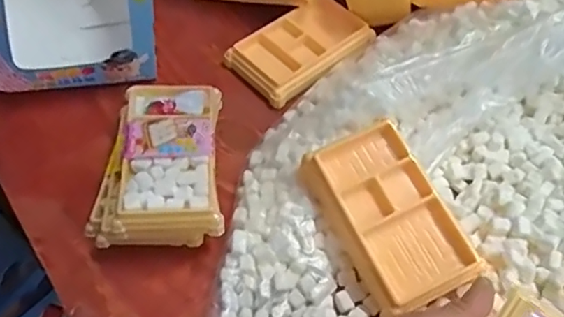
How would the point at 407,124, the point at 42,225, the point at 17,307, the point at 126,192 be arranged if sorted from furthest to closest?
1. the point at 17,307
2. the point at 407,124
3. the point at 42,225
4. the point at 126,192

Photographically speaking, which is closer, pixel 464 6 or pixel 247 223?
pixel 247 223

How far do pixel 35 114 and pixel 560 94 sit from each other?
0.489 metres

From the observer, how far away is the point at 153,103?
46.0 cm

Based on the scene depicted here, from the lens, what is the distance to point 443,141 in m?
0.469

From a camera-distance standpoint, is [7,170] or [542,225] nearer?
[542,225]

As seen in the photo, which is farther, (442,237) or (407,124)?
(407,124)

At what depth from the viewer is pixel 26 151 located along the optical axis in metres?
0.487

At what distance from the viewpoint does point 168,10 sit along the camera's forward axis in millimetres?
602

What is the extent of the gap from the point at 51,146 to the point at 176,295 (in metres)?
0.188

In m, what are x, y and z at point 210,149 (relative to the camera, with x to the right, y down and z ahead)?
(-0.056, -0.007, 0.432)

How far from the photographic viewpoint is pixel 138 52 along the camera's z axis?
50.4 cm

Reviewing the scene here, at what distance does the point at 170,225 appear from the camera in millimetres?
402

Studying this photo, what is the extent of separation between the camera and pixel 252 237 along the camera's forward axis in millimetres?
424

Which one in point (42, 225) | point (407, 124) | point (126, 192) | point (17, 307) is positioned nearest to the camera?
point (126, 192)

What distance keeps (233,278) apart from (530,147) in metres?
0.281

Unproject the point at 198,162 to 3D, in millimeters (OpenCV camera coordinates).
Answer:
(-64, 3, 420)

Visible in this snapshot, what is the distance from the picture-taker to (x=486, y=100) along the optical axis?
46.3 cm

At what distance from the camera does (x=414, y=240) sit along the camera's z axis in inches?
15.93

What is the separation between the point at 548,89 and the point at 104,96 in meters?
0.420

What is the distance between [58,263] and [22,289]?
24.4cm

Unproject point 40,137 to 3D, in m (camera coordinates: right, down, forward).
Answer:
(-0.219, -0.019, 0.496)

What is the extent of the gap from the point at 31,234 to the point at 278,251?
0.649ft
